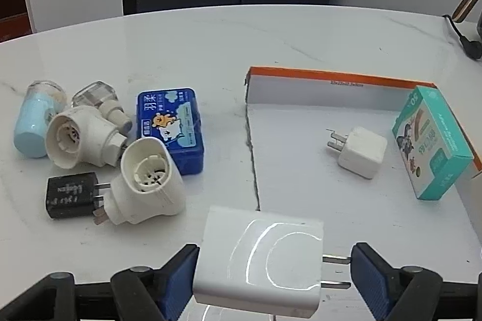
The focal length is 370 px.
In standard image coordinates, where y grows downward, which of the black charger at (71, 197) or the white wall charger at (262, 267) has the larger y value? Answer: The white wall charger.
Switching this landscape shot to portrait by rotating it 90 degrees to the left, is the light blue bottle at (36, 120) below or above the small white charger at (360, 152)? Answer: Below.
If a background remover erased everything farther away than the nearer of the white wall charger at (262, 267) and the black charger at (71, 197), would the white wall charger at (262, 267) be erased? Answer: No.
